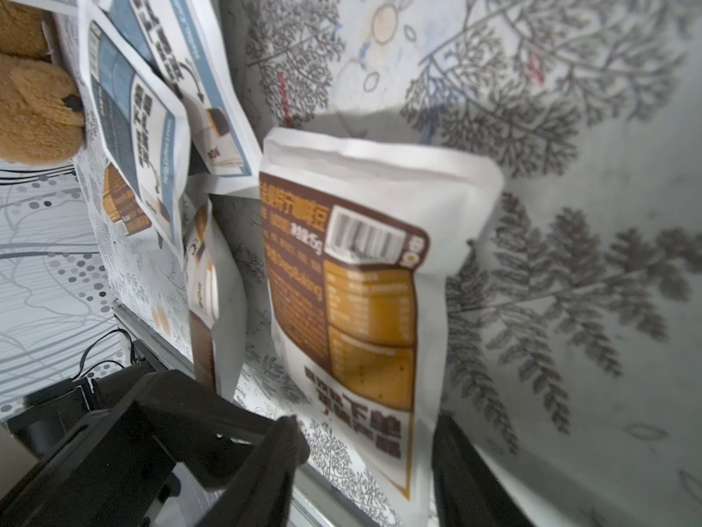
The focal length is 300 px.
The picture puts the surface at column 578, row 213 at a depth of 2.5 inches.
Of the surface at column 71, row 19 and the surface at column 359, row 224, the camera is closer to the surface at column 359, row 224.
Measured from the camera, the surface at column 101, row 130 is 8.0 inches away.
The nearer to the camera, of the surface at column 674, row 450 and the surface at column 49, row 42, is the surface at column 674, row 450.
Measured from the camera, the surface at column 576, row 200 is 2.5 inches away.
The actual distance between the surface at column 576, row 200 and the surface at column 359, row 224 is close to 1.9 inches.
